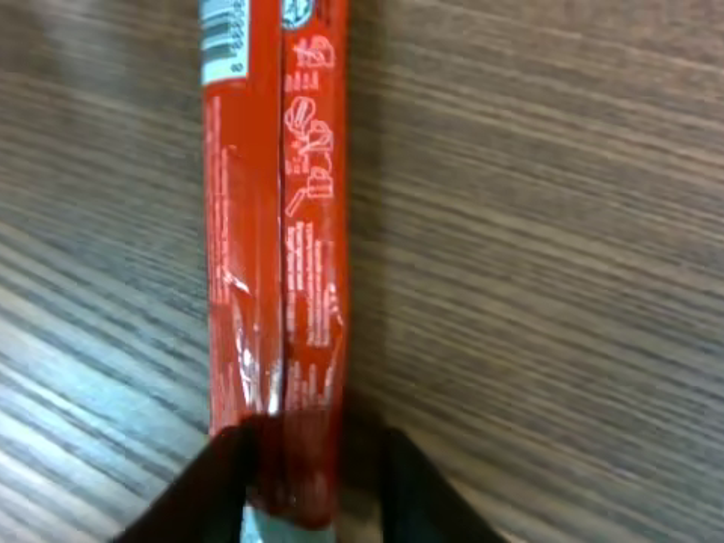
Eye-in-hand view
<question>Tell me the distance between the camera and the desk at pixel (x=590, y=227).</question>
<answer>Looks like 0.093m.</answer>
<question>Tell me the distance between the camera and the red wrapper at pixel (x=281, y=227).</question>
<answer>Looks like 0.089m.</answer>
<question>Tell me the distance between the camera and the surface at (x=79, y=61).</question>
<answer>Looks like 0.108m.</answer>
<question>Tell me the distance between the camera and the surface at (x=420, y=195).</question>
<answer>Looks like 0.097m.</answer>
